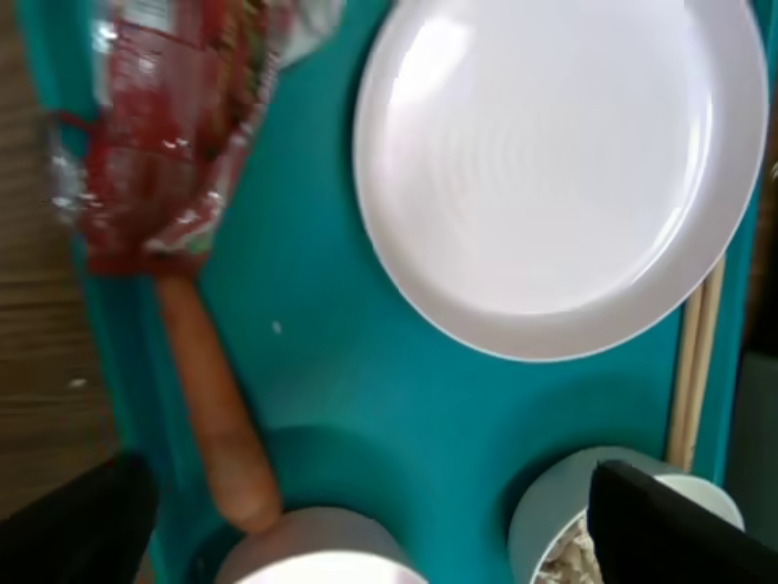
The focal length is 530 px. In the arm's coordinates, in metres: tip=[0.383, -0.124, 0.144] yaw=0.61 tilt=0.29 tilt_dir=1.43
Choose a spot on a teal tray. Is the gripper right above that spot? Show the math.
Teal tray: at (417, 427)
Spot straight below the gripper: (307, 288)
Offset right in the image ≈ 0.053 m
Offset up in the image ≈ -0.075 m
Image right, in the arm's axes = (cos(yaw), sin(yaw)) = (cos(0.61), sin(0.61)) = (0.820, 0.573)
Image up, in the arm's axes = (-sin(yaw), cos(yaw)) = (-0.573, 0.820)
Move = offset right × image right + offset up × image up = 0.053 × (0.820, 0.573) + (-0.075) × (-0.573, 0.820) = (0.086, -0.031) m
Goal = tip + move = (0.383, -0.124) + (0.086, -0.031) = (0.469, -0.155) m
Distance to move = √(0.086² + (-0.031)²) = 0.091 m
Lined up (within 0.02 m)? 0.091 ≥ 0.02, so no
